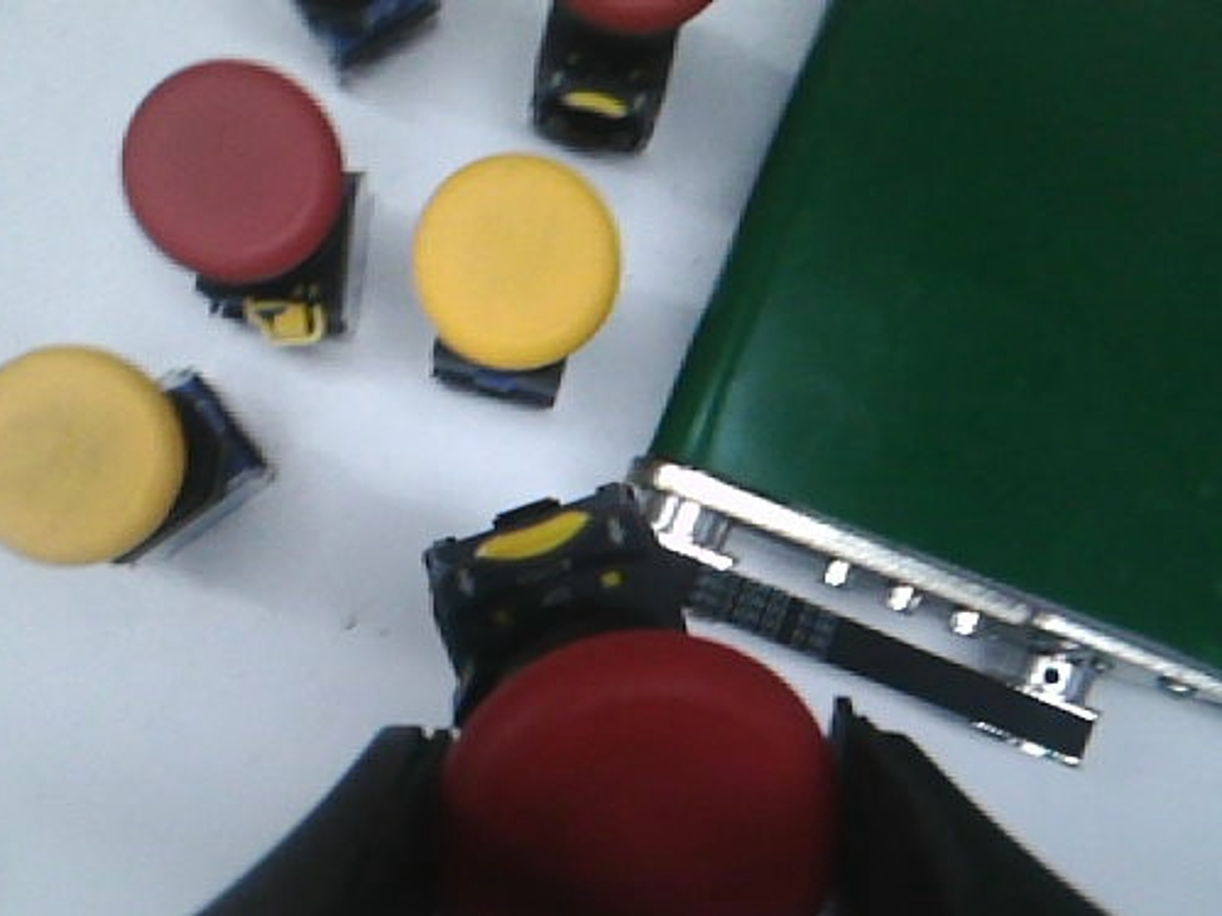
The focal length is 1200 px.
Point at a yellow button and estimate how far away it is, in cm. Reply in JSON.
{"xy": [72, 454], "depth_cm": 21.1}
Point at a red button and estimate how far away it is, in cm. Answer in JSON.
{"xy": [233, 165], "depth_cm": 21.3}
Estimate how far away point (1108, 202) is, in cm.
23.5
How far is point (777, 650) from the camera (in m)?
0.299
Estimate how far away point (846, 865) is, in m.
0.117
